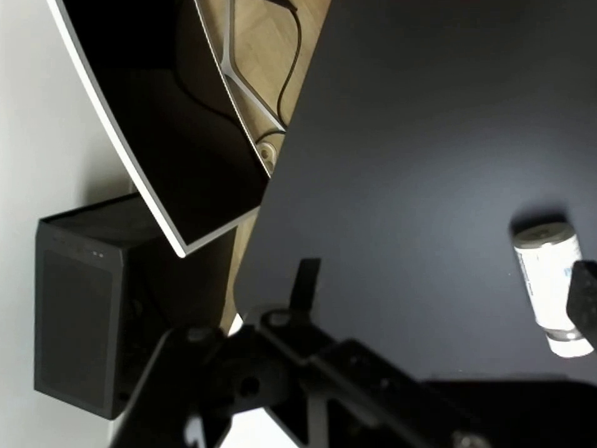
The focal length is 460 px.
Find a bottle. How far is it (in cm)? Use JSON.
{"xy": [543, 280], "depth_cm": 36.5}
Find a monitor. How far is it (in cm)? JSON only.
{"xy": [167, 111], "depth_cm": 99.2}
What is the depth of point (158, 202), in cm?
80.7
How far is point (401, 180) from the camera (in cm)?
43.1
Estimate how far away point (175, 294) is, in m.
1.14
